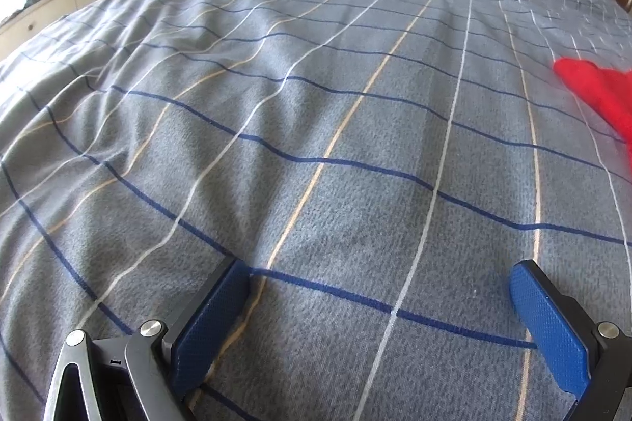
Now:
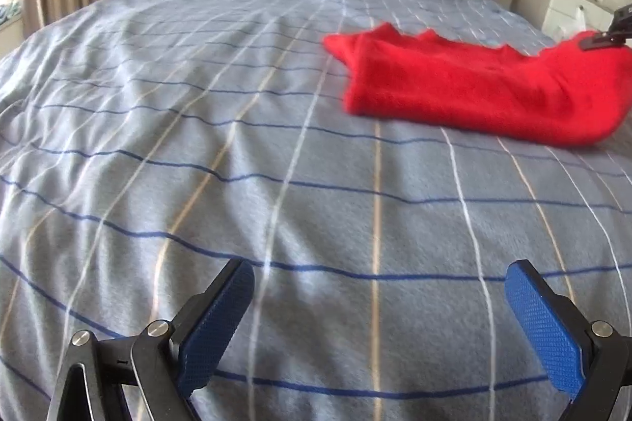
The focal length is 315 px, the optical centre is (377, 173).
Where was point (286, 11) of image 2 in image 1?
[471, 3]
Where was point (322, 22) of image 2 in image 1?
[524, 29]
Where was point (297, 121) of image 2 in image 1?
[615, 228]
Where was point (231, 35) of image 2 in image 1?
[431, 26]
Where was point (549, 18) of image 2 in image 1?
out of view
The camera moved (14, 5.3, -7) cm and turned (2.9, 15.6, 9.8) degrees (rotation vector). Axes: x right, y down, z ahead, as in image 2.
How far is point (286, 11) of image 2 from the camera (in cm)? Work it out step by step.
In image 1: (471, 3)
Lens distortion: too large to triangulate
Depth: about 48.0 cm
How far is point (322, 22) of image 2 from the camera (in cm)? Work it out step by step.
In image 1: (524, 29)
Lens distortion: too large to triangulate
Depth: about 44.5 cm
